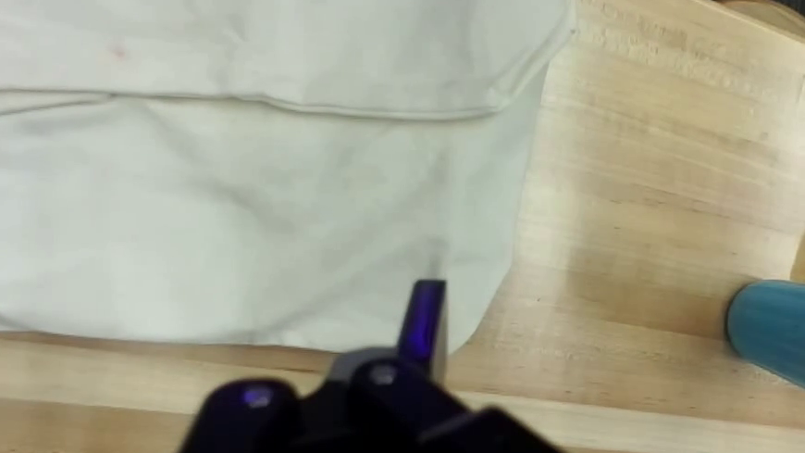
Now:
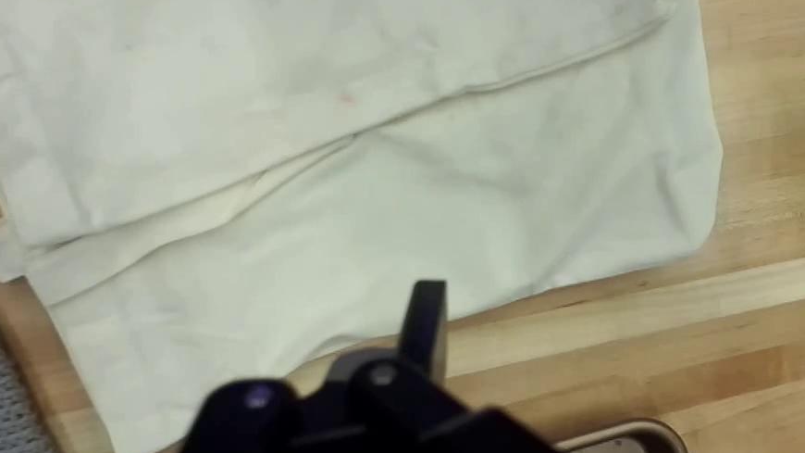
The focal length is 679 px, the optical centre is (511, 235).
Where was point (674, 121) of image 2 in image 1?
[467, 215]
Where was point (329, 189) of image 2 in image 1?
[53, 142]
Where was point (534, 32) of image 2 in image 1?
[357, 71]
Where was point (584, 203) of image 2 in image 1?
[344, 264]
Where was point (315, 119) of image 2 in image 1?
[68, 59]
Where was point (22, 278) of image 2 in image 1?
out of view
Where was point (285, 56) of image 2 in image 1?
out of view
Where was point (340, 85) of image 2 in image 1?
[115, 36]
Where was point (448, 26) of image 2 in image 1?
[267, 27]
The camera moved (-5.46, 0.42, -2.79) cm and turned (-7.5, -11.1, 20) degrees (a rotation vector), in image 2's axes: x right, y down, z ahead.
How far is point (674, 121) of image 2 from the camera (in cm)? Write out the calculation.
Same point in image 1: (467, 215)
Lens distortion: small
Corrected for the turn = (467, 215) rotated by (7.5, 11.1, -20) degrees = (577, 120)
Parallax in x = 577 - 674 = -97 px
Pixels from centre = 577 - 511 = 66 px
Depth = (focal length * move right - pixels from centre * move ahead) / parallax = (679 * (-5.46) - 66 * (-2.79)) / (-97) = (-3707.34 - (-184.14)) / (-97) = -3523.2 / (-97) = 36.3 cm
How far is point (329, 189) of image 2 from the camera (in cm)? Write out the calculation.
Same point in image 1: (53, 142)
Lens distortion: small
Corrected for the turn = (53, 142) rotated by (7.5, 11.1, -20) degrees = (200, 193)
Parallax in x = 200 - 329 = -129 px
Pixels from centre = 200 - 511 = -311 px
Depth = (focal length * move right - pixels from centre * move ahead) / parallax = (679 * (-5.46) - (-311) * (-2.79)) / (-129) = (-3707.34 - 867.69) / (-129) = -4575.03 / (-129) = 35.5 cm
